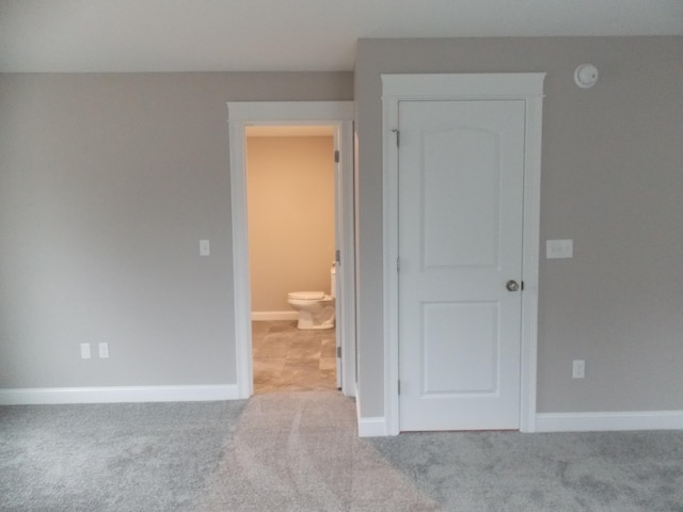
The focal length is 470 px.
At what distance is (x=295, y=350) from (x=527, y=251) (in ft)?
8.50

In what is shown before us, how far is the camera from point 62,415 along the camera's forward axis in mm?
3141

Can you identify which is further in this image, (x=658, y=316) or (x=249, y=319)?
(x=249, y=319)

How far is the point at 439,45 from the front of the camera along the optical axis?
2.61 m

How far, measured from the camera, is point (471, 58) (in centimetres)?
263

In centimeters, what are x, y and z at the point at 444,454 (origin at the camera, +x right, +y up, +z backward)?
(57, -110, -258)

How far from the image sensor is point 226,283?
3314 mm

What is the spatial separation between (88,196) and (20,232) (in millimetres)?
525

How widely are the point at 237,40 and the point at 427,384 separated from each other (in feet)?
7.43

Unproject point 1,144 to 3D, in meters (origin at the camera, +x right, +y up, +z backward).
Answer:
(-2.30, 0.76, -3.17)

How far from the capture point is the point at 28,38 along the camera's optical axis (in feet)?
8.40

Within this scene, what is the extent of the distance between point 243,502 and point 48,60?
9.32 feet

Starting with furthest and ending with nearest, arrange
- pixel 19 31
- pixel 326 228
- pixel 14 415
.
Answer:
pixel 326 228 → pixel 14 415 → pixel 19 31

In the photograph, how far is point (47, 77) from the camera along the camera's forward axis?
3.14m

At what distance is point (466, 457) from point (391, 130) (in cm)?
185

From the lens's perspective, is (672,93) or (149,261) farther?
(149,261)

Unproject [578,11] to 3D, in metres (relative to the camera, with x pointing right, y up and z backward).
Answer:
(1.17, 1.21, -2.31)

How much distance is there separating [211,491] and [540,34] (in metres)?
2.96

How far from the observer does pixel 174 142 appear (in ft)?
10.6

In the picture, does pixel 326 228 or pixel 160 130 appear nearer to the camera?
pixel 160 130

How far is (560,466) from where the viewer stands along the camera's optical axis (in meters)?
2.46

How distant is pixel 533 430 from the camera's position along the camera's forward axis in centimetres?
283

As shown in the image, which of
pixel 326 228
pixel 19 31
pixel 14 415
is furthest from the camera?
pixel 326 228
